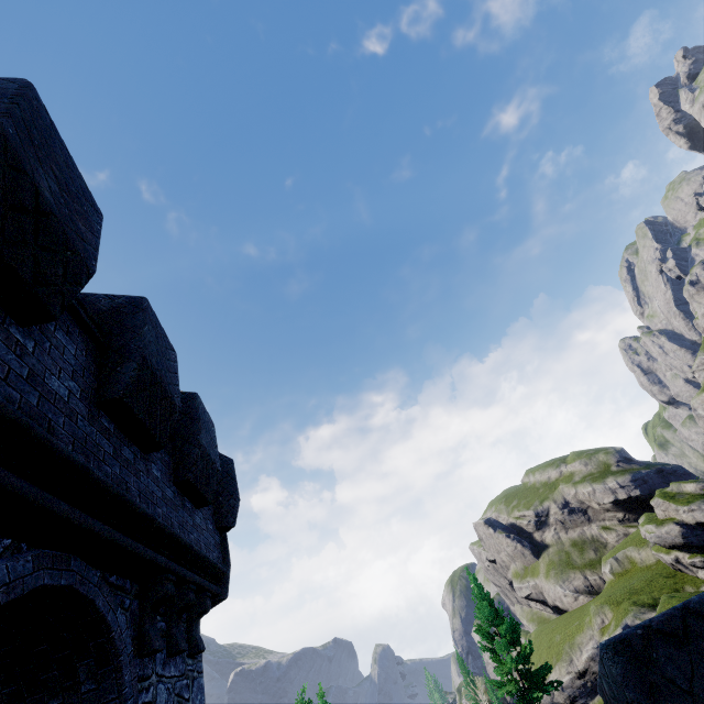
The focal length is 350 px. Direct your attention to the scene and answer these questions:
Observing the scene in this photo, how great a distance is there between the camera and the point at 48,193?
298cm

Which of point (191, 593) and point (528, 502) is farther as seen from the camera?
point (528, 502)

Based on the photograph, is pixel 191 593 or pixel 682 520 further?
pixel 682 520

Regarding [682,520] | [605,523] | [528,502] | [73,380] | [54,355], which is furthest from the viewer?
[528,502]

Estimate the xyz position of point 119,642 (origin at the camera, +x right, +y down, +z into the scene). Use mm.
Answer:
(-2627, 3285, 3975)

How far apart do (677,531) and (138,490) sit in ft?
193

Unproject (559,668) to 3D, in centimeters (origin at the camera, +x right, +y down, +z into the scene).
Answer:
(2807, 4282, 4766)

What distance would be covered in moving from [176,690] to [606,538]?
81.1 metres

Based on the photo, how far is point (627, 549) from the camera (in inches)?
2120

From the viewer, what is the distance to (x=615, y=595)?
47.9 metres

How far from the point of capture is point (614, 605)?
46.8m

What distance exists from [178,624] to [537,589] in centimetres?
8403

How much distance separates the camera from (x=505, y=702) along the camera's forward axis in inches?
2842

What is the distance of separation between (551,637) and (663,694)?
222ft

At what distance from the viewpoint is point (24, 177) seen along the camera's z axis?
2.73 meters

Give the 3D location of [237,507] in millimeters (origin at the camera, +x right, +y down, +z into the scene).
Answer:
(-2814, 3810, 8617)

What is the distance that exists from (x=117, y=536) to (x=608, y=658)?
17.1ft

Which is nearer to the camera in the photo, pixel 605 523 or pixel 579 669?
pixel 579 669

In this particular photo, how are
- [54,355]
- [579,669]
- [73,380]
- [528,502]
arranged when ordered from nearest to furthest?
[54,355], [73,380], [579,669], [528,502]

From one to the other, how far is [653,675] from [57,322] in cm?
679

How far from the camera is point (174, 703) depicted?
506 cm

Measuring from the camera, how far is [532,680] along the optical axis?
2523 centimetres

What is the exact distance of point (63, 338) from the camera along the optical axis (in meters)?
3.65
